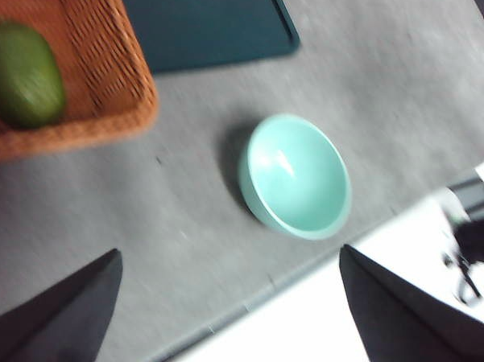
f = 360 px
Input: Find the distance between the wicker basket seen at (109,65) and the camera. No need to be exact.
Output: 304 millimetres
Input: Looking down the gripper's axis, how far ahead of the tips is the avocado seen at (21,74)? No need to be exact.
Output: 148 millimetres
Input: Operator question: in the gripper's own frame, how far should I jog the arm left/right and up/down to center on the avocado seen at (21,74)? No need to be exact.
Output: 142 millimetres left / 44 millimetres up
